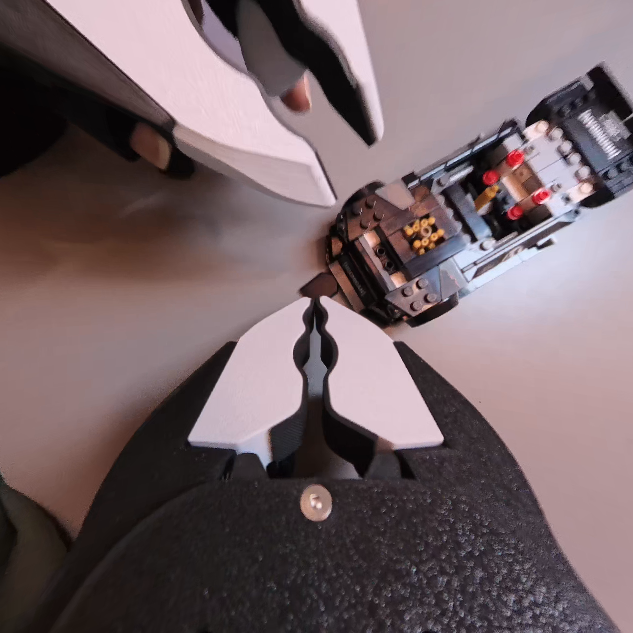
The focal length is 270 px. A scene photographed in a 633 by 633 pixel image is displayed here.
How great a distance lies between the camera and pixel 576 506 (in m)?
0.144

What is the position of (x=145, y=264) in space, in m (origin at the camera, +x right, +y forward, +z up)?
(-0.104, 0.161, 0.031)

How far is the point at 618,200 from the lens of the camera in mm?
162

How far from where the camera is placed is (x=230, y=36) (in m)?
0.175

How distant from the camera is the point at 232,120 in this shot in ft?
0.250

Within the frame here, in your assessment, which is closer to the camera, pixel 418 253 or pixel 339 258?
pixel 418 253

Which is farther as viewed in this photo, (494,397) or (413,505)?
(494,397)

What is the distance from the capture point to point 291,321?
10.7cm

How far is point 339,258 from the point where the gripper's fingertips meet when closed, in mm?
29

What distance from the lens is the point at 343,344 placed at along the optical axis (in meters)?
0.095

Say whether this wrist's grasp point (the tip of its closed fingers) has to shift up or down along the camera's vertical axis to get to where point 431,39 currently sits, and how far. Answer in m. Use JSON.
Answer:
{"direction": "up", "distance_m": 0.173}

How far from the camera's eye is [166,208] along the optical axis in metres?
0.164

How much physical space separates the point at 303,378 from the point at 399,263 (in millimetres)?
82

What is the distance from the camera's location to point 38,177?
0.547 ft

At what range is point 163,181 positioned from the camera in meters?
0.166

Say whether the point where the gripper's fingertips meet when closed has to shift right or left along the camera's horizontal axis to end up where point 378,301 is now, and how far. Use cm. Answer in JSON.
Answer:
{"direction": "right", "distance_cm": 3.4}

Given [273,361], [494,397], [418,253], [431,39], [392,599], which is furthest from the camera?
[431,39]

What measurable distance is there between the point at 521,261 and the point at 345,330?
12.6cm

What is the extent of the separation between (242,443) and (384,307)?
105 millimetres

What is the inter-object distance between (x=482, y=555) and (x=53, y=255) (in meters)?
0.234

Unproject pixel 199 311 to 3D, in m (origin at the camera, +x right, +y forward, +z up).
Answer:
(-0.069, 0.158, 0.003)

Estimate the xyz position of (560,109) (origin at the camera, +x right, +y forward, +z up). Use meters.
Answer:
(0.128, 0.139, 0.108)

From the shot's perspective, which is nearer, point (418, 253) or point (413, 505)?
point (413, 505)

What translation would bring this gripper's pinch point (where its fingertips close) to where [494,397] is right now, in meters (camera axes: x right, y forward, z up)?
(0.101, 0.006, -0.054)

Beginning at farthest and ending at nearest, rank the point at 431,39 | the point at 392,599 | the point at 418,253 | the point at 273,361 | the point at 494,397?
the point at 431,39, the point at 494,397, the point at 418,253, the point at 273,361, the point at 392,599

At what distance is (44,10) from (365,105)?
0.084 meters

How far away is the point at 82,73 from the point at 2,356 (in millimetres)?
179
